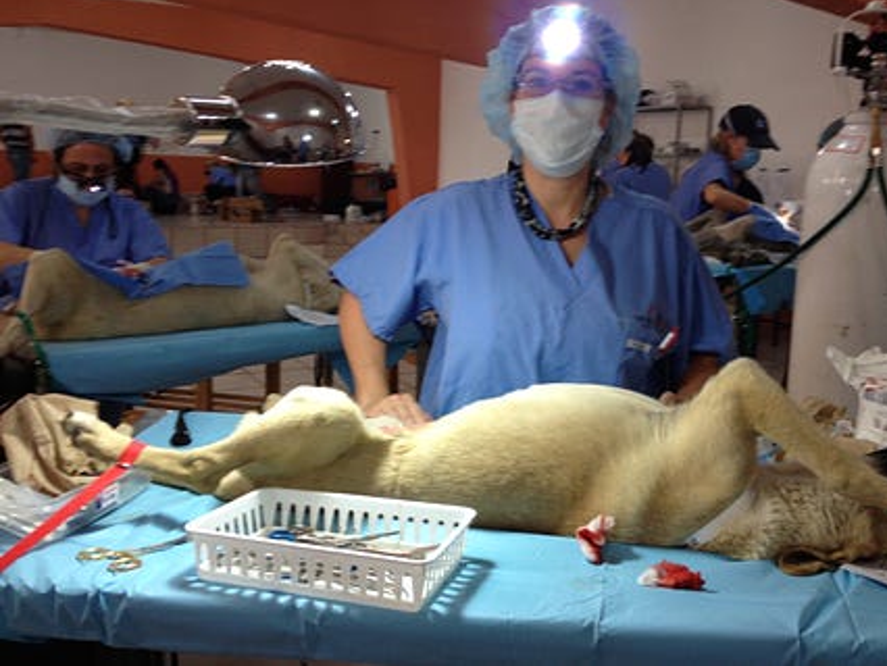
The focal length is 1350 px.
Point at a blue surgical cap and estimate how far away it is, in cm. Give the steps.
Location: (592, 48)
Edge pixels: (488, 69), (640, 80)
Span in the image = sqrt((640 - 488)^2 + (80 - 69)^2) = 152 px
Actual span ≈ 25.1 cm
Depth = focal length * actual span / span in the image = 1350 * 25.1 / 152 = 222.9 cm
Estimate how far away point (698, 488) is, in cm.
178.0
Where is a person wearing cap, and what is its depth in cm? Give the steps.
Location: (540, 246)
Edge pixels: (436, 417), (631, 50)
Span in the image = sqrt((631 - 436)^2 + (417 - 50)^2) = 416 px
Actual span ≈ 66.9 cm
Depth = focal length * actual span / span in the image = 1350 * 66.9 / 416 = 217.1 cm
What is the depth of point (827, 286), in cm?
259.0
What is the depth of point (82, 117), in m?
1.667
